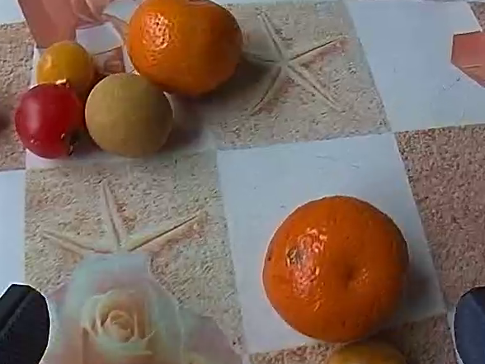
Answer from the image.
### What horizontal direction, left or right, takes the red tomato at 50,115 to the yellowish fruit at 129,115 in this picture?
right

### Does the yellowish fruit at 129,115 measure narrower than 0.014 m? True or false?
false

